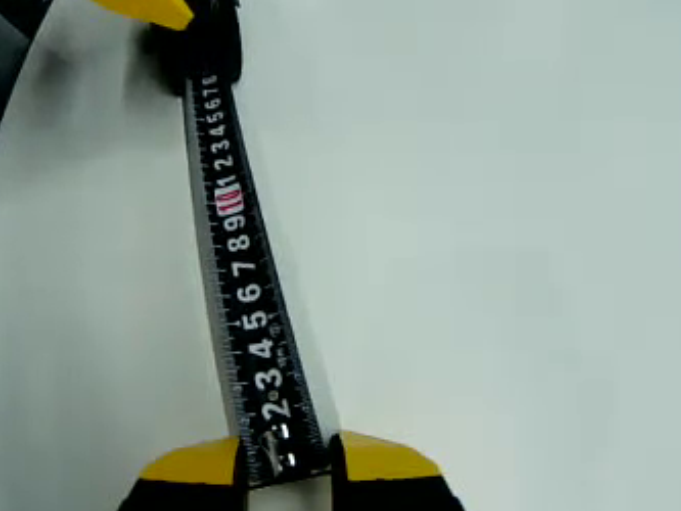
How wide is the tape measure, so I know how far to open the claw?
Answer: Approx. 2.5 centimeters.
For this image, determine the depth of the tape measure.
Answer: Approx. 13.0 centimeters.
